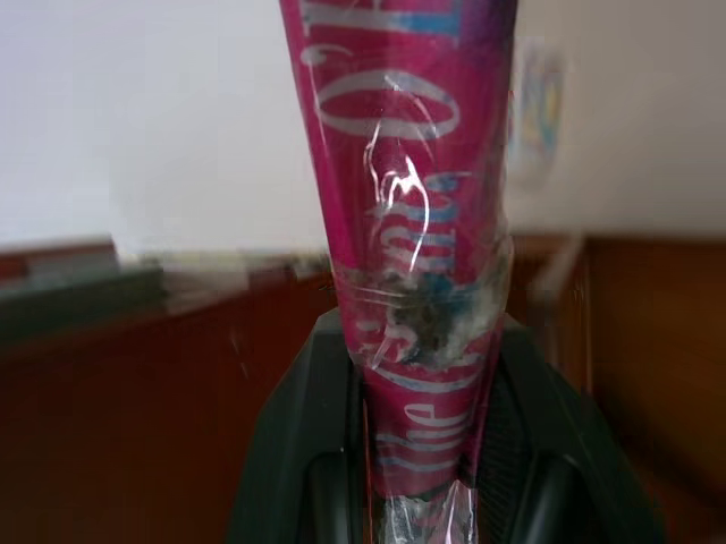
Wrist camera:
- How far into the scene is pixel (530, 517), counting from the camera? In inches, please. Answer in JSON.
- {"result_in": 2.3}
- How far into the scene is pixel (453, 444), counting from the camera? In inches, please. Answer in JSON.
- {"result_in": 2.8}
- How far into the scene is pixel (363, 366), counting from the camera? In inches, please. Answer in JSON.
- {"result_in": 2.5}
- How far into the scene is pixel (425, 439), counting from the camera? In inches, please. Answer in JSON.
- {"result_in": 2.7}
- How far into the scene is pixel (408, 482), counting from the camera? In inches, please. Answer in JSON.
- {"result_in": 2.9}
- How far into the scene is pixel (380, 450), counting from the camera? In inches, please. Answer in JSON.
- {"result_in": 2.8}
